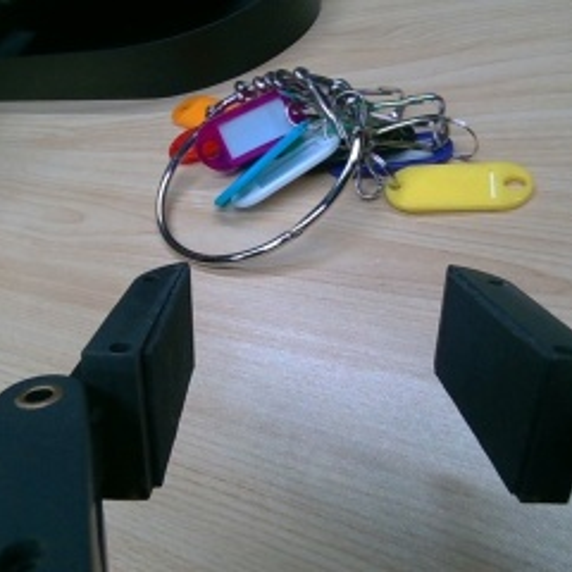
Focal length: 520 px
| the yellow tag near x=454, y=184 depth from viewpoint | 176 millimeters |
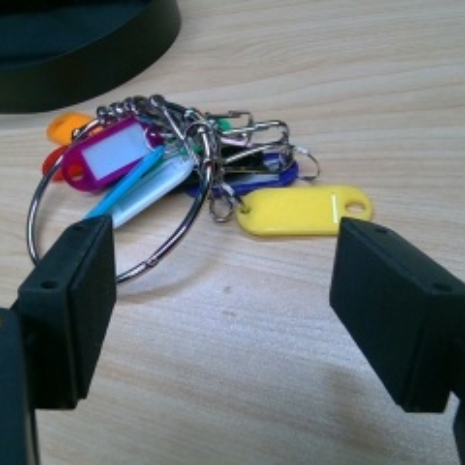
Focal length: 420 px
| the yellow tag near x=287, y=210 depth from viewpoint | 153 millimeters |
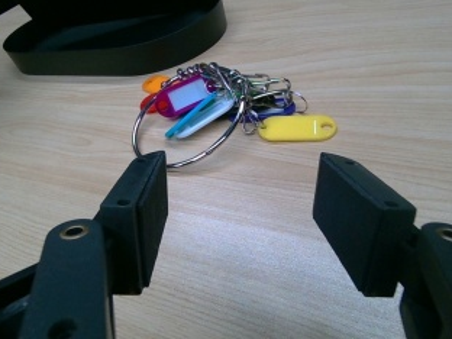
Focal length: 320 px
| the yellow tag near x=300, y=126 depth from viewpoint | 197 millimeters |
